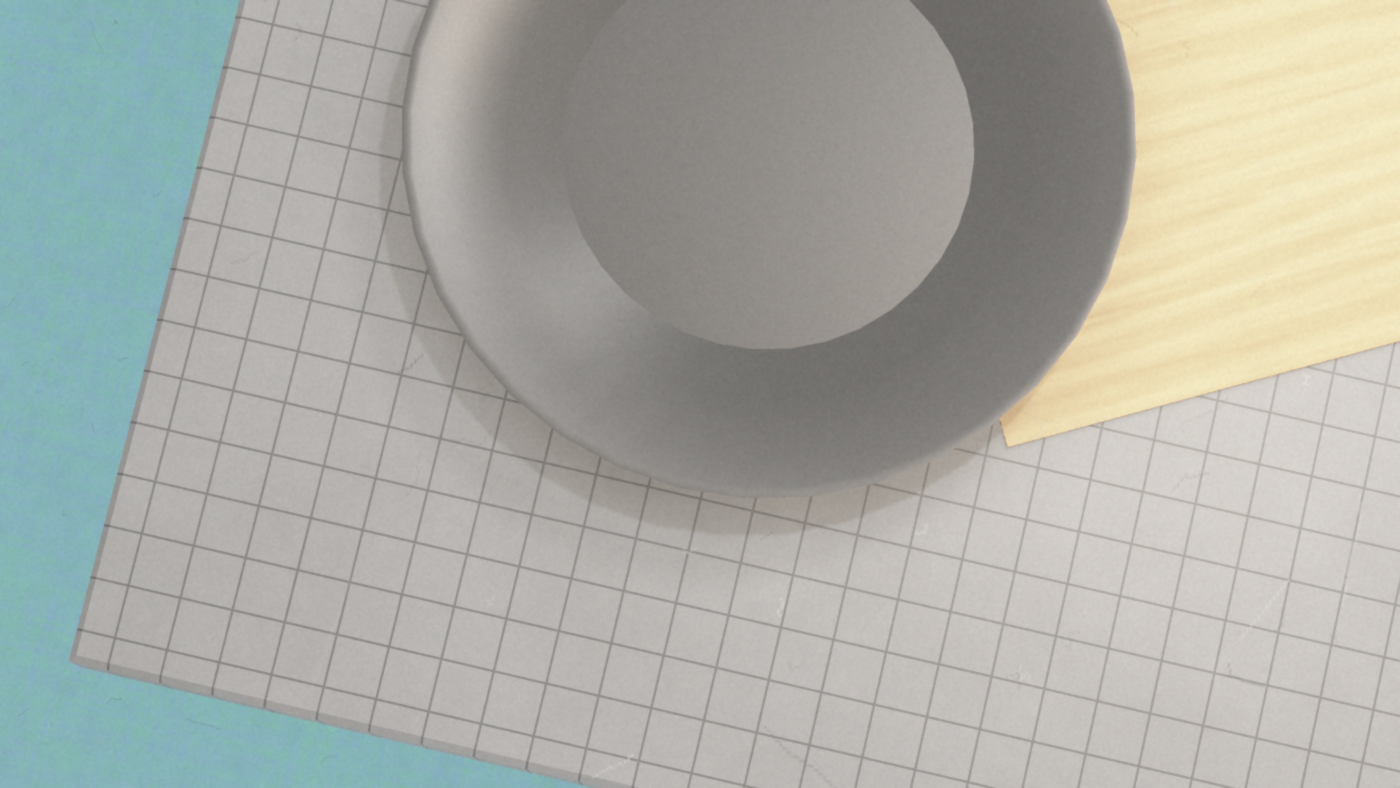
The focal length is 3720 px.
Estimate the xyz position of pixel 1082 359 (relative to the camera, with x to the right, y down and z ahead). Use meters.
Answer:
(0.103, -0.009, 1.004)

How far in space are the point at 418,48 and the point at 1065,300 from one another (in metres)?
0.186

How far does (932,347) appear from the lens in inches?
39.13

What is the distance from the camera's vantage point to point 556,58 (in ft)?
3.315

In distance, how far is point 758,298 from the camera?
3.290 feet

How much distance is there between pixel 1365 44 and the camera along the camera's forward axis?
40.00 inches

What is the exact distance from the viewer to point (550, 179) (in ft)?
3.302

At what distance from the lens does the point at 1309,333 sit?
1004 mm

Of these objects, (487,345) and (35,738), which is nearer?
(487,345)

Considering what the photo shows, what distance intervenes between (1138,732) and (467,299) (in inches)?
8.37

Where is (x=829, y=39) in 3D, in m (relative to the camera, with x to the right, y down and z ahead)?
(0.035, -0.097, 1.013)

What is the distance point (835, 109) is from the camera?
3.314 ft

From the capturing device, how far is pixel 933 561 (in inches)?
39.27

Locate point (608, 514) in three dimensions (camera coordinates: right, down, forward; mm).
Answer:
(-25, 32, 1000)

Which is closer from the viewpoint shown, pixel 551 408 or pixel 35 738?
pixel 551 408

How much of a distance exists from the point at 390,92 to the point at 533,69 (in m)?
0.041

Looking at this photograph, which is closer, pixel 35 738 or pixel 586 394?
pixel 586 394

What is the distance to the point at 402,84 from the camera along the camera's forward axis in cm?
101.8

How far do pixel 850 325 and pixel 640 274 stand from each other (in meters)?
0.058

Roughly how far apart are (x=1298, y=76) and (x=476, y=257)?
0.753 ft

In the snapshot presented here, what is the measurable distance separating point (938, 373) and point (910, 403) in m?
0.011
